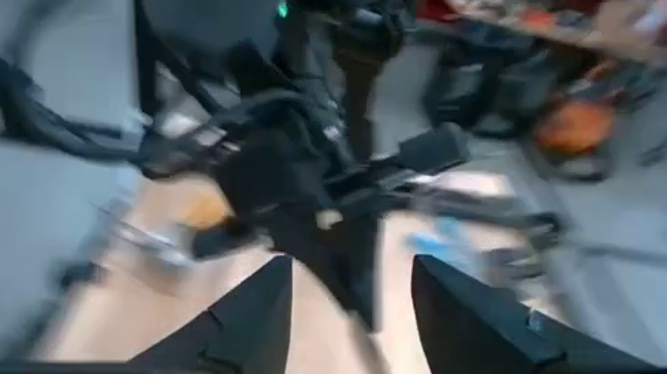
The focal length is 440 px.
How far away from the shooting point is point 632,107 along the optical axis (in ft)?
14.039

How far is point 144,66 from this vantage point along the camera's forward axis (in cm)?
68.9

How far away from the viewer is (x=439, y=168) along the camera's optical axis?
0.829 ft

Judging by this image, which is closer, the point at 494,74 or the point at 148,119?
the point at 148,119

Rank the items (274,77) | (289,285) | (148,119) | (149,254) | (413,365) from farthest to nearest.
(148,119) → (149,254) → (413,365) → (274,77) → (289,285)

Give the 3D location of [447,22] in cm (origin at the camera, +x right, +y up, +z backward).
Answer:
(98.5, 143.2, -392.1)

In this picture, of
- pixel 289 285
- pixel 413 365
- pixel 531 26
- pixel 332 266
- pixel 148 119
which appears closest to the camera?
pixel 289 285

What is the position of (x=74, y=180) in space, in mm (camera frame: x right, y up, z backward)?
(-1156, 28, -1896)

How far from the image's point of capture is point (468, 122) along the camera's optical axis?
3.297 metres

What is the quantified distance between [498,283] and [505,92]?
9.263 feet

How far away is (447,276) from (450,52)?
11.191 ft

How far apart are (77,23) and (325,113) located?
3857 millimetres

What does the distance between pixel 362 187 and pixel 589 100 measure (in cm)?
352.2

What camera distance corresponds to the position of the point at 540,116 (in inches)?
132.45

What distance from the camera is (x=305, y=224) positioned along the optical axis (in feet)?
0.858

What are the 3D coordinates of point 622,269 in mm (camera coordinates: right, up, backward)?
(1530, -439, -2401)

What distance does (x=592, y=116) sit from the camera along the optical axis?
10.468ft

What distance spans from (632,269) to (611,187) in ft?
2.960

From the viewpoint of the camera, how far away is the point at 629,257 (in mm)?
2509

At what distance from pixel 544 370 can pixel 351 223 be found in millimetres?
201

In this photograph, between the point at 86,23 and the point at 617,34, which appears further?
the point at 86,23

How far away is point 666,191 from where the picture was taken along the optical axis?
3.259 m
